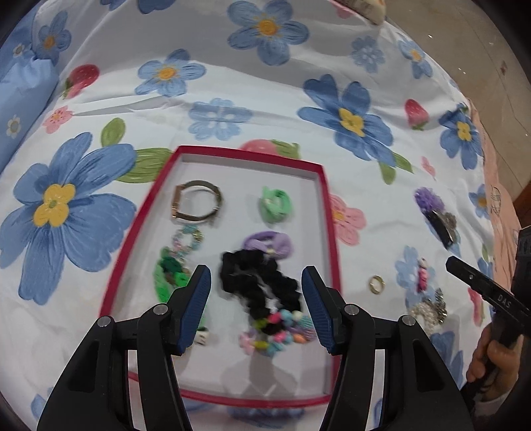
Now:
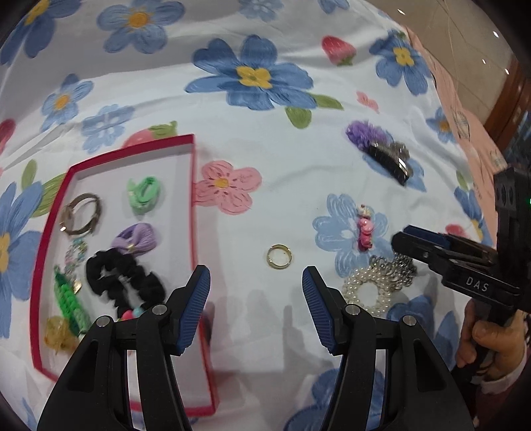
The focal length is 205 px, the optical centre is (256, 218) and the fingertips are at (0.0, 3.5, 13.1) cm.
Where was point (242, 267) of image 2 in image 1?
[354, 288]
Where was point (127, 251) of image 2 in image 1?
[269, 255]
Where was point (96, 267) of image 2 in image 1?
[232, 264]
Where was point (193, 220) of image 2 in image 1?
[333, 244]
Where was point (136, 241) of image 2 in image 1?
[277, 248]
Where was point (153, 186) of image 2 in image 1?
[285, 200]
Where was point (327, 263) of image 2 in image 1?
[401, 296]
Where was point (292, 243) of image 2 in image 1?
[383, 276]
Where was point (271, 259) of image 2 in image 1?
[372, 286]
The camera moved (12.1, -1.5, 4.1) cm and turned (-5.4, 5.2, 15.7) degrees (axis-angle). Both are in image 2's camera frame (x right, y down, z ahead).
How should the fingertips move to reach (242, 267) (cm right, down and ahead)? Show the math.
In image 1: (354, 288)
Lens distortion: too large to triangulate
Depth by eye ≈ 18.1 cm
Right of the camera ≈ -1.3 cm
Down from the camera ≈ 4.5 cm
Offset = (right, down, depth) − fingertips = (-1.3, 4.5, 18.1) − (0.0, 3.5, 13.1) = (-1.3, 1.0, 5.0) cm
Is that point where the fingertips would close? no
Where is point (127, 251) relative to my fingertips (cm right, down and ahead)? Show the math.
In image 1: (269, 255)
Lens distortion: too large to triangulate
Depth by eye ≈ 16.6 cm
Right of the camera ≈ -12.2 cm
Down from the camera ≈ 3.2 cm
Offset = (right, down, depth) − fingertips = (-12.2, 3.2, 16.6) − (0.0, 3.5, 13.1) = (-12.2, -0.3, 3.5) cm
Is that point where the fingertips would close? no
